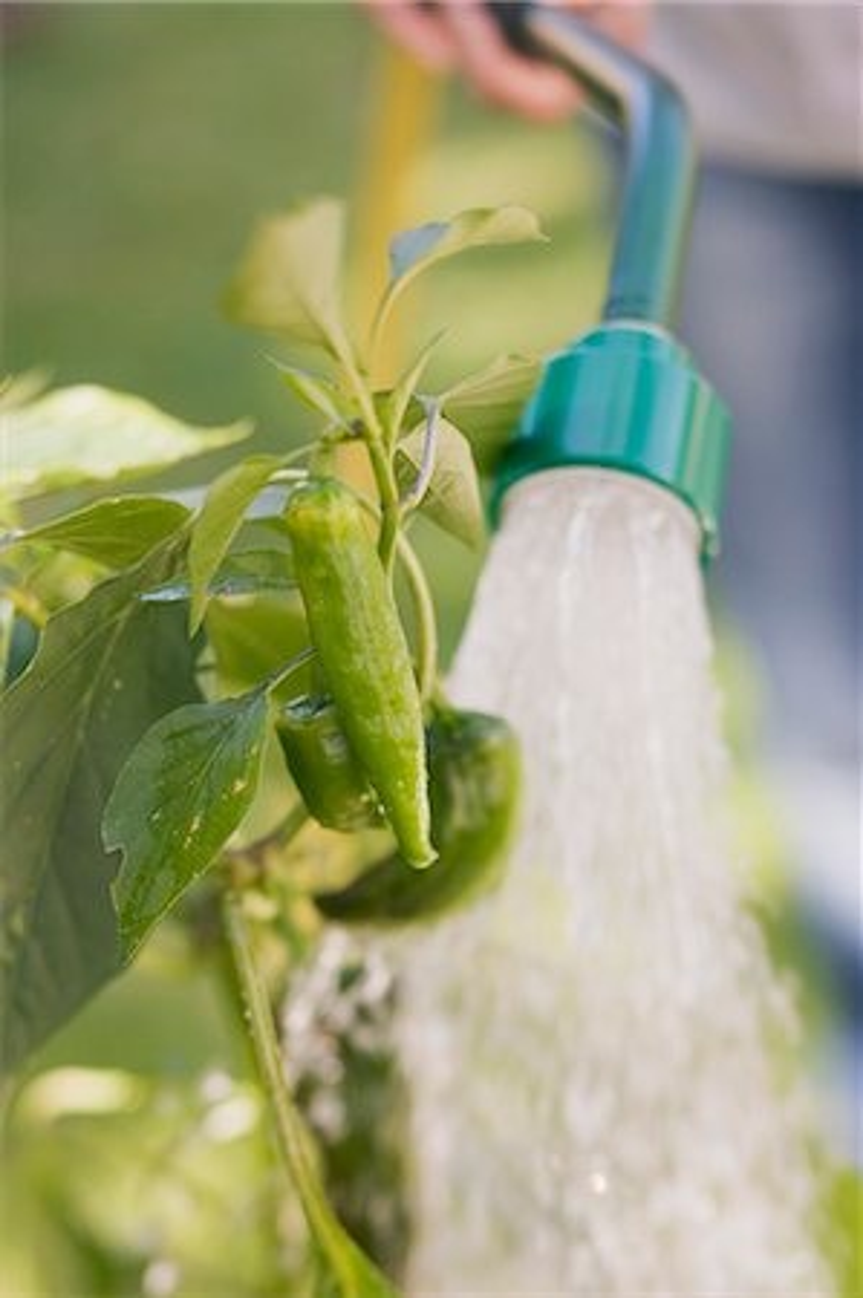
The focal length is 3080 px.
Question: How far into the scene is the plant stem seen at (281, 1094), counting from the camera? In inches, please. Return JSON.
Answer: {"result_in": 31.5}

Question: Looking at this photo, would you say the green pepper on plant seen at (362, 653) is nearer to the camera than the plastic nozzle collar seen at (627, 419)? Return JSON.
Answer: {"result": true}

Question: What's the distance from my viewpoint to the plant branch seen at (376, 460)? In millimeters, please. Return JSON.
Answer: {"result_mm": 721}

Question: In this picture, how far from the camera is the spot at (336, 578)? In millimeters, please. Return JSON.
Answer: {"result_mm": 713}

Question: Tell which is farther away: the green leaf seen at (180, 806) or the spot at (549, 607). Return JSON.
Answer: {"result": "spot at (549, 607)"}

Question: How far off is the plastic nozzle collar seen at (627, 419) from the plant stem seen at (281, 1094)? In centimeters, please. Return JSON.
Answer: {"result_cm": 20.3}

